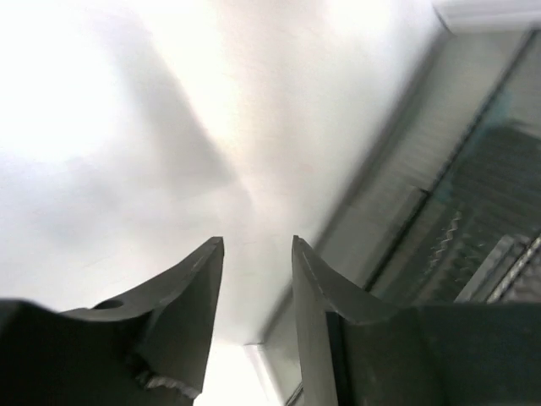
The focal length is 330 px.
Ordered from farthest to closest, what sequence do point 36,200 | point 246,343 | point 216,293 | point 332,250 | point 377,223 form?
point 246,343 → point 332,250 → point 377,223 → point 36,200 → point 216,293

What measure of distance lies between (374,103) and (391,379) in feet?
0.614

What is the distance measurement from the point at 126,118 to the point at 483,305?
16.5 cm

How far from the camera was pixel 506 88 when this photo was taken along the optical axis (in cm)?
15.1

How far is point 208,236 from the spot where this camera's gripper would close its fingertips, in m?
0.060

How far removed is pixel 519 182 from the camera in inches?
5.25

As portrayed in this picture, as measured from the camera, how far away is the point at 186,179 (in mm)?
182

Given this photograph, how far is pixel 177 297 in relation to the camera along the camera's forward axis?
0.080m

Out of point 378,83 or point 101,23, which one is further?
point 378,83

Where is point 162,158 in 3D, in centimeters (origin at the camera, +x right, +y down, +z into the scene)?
(-5.7, -2.6, 17.3)

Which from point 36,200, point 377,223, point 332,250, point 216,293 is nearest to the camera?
point 216,293

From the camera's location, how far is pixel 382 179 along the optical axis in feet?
0.651

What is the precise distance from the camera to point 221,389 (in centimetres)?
26.2

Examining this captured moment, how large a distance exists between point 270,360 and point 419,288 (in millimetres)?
130

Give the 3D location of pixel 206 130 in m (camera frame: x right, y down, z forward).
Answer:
(-0.034, -0.041, 0.174)

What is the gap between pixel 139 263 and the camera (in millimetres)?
193

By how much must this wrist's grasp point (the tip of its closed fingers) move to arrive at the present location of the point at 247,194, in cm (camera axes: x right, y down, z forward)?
(-0.8, -2.5, 4.8)

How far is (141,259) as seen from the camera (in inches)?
7.60

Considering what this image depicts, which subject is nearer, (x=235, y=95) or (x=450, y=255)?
(x=450, y=255)

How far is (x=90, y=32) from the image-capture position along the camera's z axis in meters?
0.141

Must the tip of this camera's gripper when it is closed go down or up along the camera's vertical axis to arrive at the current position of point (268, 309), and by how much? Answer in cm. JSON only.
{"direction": "down", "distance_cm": 5.8}

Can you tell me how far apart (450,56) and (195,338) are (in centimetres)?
19.8

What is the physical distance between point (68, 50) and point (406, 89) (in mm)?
181

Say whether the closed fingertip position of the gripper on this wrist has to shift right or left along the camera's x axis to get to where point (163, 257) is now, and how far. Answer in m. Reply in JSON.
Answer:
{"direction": "left", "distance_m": 0.058}

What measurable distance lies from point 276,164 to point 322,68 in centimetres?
5.8

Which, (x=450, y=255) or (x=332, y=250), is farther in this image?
(x=332, y=250)

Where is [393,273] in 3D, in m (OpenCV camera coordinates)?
(0.063, 0.034, 0.171)
